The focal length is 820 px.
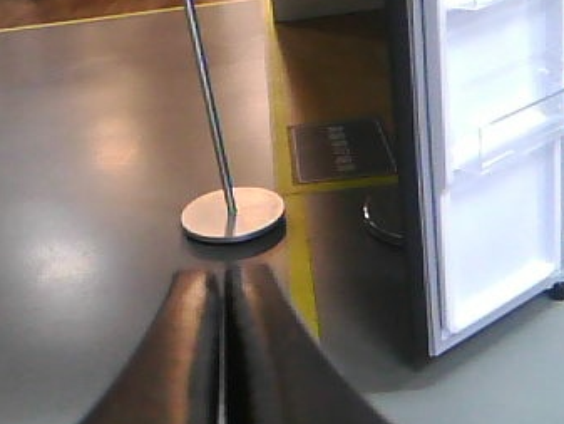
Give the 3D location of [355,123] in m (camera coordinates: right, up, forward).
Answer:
(0.235, 0.283, 2.646)

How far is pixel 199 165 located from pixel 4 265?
2.219ft

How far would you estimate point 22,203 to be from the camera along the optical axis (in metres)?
2.400

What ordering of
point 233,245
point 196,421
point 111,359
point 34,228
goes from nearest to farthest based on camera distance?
point 196,421 < point 111,359 < point 233,245 < point 34,228

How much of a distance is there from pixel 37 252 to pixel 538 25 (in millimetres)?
1353

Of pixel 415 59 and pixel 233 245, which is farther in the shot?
pixel 233 245

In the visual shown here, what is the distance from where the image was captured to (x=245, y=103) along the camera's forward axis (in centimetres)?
293.9

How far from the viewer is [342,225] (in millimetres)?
2070

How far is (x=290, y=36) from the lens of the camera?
12.032 feet

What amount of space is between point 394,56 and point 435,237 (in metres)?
0.313

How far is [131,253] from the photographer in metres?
2.067

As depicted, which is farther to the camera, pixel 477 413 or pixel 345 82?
pixel 345 82

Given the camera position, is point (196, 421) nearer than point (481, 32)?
Yes

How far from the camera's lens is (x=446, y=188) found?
1357 millimetres

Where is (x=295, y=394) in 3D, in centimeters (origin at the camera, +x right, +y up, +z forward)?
(0.1, -1.8, 8.5)

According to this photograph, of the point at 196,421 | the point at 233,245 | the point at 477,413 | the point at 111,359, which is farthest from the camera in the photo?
the point at 233,245

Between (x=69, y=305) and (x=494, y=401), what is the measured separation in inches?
36.97

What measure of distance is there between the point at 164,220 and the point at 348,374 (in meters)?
0.811

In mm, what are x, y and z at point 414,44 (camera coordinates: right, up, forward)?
(200, 254, 1252)

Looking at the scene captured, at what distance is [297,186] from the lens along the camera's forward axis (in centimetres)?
230.1

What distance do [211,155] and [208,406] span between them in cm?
249.2

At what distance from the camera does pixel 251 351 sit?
0.307 ft

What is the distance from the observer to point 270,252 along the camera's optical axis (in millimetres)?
2006
